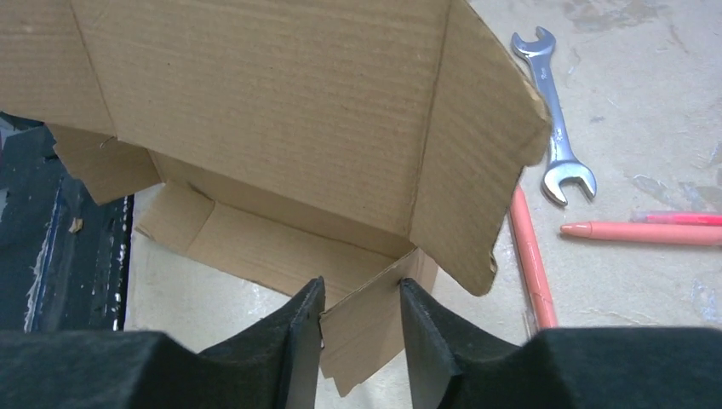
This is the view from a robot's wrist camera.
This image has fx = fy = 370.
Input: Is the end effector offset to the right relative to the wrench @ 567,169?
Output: no
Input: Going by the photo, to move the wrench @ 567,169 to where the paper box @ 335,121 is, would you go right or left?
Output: left
